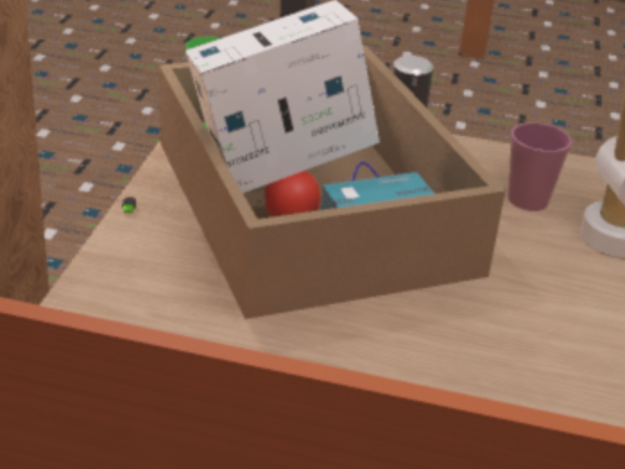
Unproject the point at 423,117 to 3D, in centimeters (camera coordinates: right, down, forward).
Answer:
(13.9, -14.7, 130.5)

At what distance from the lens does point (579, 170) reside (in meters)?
1.460

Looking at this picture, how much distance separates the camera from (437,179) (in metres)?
1.294

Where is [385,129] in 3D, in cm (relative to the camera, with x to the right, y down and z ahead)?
(10.0, -14.3, 141.9)

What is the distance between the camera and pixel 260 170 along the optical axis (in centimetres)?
123.2

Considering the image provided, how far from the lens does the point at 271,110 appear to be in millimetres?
1196

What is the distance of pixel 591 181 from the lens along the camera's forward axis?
4.717 feet

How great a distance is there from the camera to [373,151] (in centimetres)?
146.1

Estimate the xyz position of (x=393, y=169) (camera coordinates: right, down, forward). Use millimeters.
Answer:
(109, -89, 1416)

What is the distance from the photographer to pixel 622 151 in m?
1.233

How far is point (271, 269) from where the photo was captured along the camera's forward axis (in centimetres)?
111.3

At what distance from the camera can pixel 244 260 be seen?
3.631 ft

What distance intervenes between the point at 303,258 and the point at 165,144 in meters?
0.376
